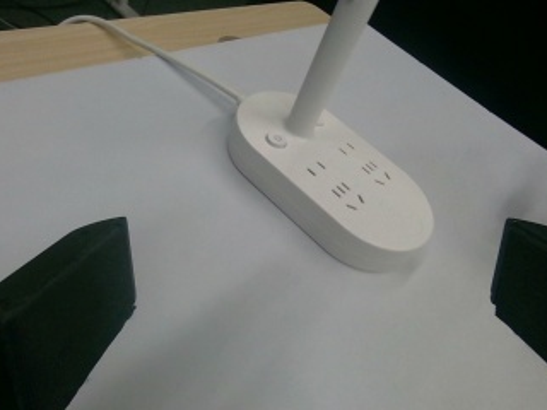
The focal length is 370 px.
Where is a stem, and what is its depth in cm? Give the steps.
Location: (325, 69)
Edges: (316, 57), (343, 70)
Size in the image = sqrt((343 - 316)**2 + (70 - 57)**2) = 30 px
Real size ~ 2.0 cm
Distance = focal length * real size / size in the image = 370 * 2.0 / 30 = 24.7 cm
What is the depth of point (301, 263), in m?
0.25
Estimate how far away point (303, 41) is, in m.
0.47
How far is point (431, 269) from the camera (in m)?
0.29
